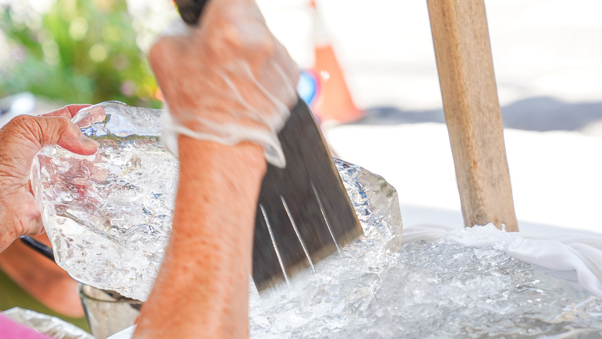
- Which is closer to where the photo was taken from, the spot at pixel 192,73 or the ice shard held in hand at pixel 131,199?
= spot at pixel 192,73
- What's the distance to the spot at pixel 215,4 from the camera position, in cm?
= 53.3
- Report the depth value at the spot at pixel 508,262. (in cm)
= 70.3
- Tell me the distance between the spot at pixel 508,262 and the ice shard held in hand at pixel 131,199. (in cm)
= 26.1
